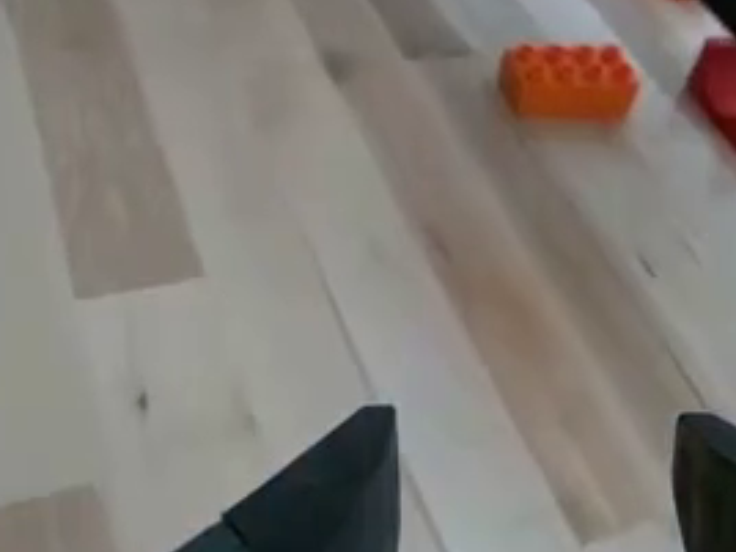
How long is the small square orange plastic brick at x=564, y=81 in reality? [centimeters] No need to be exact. 7 cm.
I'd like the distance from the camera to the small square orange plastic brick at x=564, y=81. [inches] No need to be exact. That's 17 in.
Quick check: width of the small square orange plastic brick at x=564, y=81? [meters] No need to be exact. Somewhere near 0.04 m.
